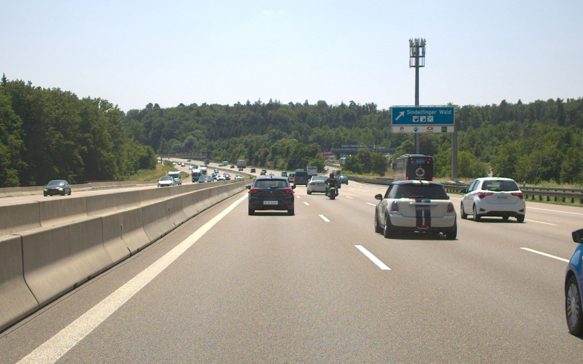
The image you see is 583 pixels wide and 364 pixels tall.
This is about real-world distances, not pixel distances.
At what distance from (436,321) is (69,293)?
4.59 metres

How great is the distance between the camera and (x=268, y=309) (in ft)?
42.1

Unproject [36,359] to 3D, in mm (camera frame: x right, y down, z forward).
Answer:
(-2080, 1438, 9214)

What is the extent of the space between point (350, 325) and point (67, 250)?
180 inches

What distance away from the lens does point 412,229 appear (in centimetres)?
2537

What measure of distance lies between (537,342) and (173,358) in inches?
136

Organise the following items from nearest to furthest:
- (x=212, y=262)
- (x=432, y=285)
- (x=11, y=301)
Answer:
1. (x=11, y=301)
2. (x=432, y=285)
3. (x=212, y=262)

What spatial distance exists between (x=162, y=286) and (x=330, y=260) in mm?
5253

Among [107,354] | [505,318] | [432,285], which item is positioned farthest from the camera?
[432,285]

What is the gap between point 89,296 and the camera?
14.0 m

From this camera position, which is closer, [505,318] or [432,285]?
[505,318]

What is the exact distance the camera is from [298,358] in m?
9.45

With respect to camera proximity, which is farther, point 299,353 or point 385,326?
point 385,326

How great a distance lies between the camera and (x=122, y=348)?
9.77 m

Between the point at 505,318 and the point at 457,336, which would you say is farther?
the point at 505,318

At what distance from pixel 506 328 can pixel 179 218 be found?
20.1 meters

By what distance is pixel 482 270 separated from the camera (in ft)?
60.5

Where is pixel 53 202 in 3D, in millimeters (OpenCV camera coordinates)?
(-5100, 449, 24188)

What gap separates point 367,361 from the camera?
929 cm

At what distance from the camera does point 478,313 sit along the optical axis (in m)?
12.5

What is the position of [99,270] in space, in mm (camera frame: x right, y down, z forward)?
(-2746, 1261, 16210)

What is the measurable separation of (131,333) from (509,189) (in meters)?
26.9

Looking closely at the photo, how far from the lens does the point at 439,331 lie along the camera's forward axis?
11.1 metres
